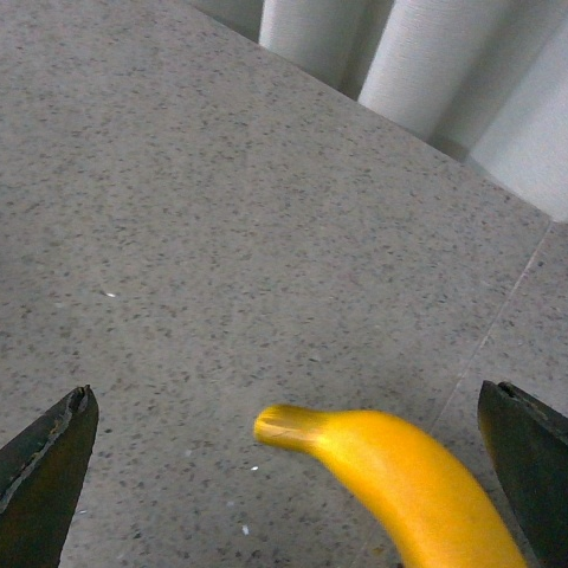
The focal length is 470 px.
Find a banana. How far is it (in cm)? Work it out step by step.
Pixel: (405, 485)
Edge pixels: (372, 514), (436, 440)
Size in pixels = sqrt((436 - 372)^2 + (514 - 440)^2) = 98 px
True size ≈ 3.6 cm
Depth = focal length * true size / size in pixels = 470 * 3.6 / 98 = 17.3 cm
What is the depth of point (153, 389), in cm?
20.8
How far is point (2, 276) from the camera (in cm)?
23.0
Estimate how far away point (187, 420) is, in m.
0.20
